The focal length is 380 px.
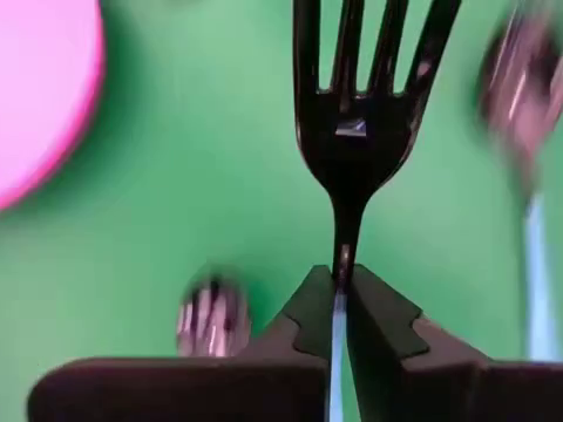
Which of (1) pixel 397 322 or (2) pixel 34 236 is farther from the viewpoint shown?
(2) pixel 34 236

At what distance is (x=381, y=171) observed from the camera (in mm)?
87

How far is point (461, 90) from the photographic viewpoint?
7.65 inches

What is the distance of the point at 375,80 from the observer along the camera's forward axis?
3.27 inches

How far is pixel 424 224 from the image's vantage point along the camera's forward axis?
191 mm

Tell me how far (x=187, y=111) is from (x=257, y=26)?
66 millimetres

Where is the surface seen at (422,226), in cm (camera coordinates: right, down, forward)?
(7.3, 0.8, 19.1)

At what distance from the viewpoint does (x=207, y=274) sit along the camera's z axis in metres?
0.215

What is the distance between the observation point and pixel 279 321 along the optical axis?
0.230ft

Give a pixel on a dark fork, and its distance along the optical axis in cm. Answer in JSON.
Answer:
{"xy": [359, 106], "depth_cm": 8.4}

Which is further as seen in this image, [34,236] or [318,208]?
[34,236]

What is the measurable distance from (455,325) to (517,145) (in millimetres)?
95

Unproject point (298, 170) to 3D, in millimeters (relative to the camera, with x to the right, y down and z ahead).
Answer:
(10, -22, 210)

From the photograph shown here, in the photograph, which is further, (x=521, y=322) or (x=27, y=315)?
(x=27, y=315)

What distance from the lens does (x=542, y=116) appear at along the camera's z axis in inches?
7.04

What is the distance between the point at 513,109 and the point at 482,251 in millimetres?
71

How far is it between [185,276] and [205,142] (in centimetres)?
7.8

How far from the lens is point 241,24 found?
0.228 metres
